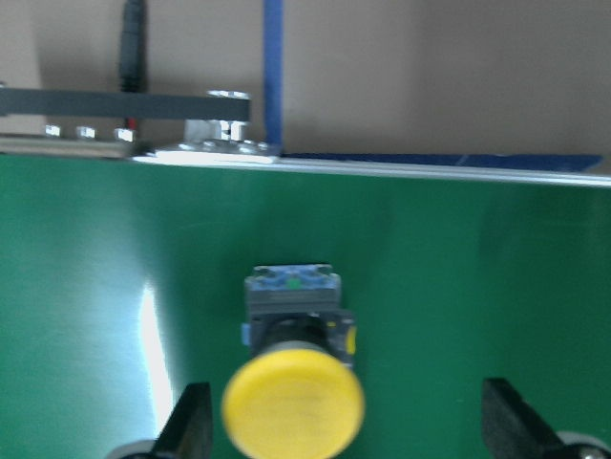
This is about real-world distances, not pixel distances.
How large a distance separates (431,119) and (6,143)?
0.651 ft

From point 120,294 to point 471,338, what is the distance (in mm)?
154

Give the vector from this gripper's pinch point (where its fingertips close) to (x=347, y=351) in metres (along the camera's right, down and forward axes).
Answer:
(0.005, -0.005, 0.033)

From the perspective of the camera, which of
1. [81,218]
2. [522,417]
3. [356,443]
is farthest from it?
[356,443]

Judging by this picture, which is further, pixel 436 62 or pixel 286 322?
pixel 436 62

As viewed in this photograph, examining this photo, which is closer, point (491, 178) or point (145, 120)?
point (491, 178)

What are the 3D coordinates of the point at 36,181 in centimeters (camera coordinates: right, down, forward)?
(-10.6, -2.0, 17.2)

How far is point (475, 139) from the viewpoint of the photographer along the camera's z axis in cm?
24.6

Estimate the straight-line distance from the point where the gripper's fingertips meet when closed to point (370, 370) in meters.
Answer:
0.044

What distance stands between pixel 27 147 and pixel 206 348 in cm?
10.8

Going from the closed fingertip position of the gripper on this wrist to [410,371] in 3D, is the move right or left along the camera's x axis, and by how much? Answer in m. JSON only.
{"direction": "right", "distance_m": 0.034}

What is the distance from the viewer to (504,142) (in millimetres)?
247

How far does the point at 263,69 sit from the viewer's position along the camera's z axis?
0.231 meters

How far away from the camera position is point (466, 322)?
19.6cm

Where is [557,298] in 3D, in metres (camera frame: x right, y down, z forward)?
(0.110, 0.030, 0.195)

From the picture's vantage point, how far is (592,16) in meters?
0.231

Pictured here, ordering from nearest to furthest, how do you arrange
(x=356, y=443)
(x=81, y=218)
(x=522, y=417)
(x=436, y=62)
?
1. (x=522, y=417)
2. (x=81, y=218)
3. (x=356, y=443)
4. (x=436, y=62)

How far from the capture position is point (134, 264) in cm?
18.3

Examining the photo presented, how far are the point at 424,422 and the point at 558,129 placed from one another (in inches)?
6.83

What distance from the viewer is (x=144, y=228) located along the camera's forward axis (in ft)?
0.589

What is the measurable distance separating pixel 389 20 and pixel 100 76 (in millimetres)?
152

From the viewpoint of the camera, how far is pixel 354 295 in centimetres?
19.1

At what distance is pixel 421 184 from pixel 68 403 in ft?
0.600

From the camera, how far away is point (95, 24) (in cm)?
22.1

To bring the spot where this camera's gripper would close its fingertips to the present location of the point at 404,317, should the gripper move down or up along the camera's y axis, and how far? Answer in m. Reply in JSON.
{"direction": "up", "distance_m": 0.019}

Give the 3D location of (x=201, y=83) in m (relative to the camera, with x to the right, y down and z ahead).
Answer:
(-0.055, -0.077, 0.231)

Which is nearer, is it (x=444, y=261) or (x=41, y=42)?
(x=444, y=261)
